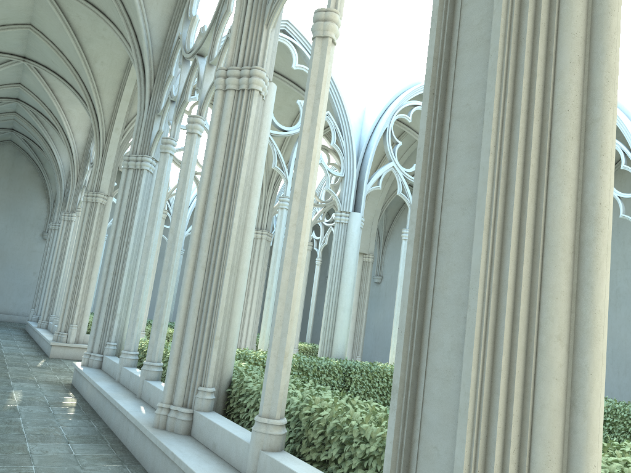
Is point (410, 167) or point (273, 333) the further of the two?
point (410, 167)

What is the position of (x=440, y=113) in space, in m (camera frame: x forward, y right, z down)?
(2.62, 0.60, -0.59)

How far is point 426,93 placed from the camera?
2.66 m

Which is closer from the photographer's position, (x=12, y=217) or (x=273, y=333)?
(x=273, y=333)

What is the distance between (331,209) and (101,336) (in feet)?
59.2

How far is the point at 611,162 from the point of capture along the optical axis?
7.04ft

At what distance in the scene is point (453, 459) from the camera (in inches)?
85.6

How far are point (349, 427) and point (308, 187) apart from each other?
1.78m

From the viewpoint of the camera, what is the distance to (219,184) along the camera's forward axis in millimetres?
5574

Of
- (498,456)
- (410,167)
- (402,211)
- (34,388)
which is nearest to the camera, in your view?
(498,456)

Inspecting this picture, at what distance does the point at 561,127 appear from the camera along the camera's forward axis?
7.19 feet

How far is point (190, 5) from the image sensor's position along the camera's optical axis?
9200 millimetres

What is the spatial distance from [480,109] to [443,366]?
1.14 m

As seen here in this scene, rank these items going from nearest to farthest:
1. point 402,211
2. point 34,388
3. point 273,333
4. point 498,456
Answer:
point 498,456 → point 273,333 → point 34,388 → point 402,211

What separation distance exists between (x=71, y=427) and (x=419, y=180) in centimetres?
555

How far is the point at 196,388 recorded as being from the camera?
519cm

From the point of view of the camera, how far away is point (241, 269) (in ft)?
18.5

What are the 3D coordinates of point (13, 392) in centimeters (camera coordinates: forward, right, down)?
(789, -437, 226)

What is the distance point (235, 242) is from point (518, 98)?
3639 millimetres

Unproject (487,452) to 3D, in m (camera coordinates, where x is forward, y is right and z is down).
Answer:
(2.03, 0.64, 0.81)

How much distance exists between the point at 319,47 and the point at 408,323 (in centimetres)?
280

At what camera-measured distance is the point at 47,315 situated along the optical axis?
17047mm

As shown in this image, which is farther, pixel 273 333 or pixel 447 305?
pixel 273 333
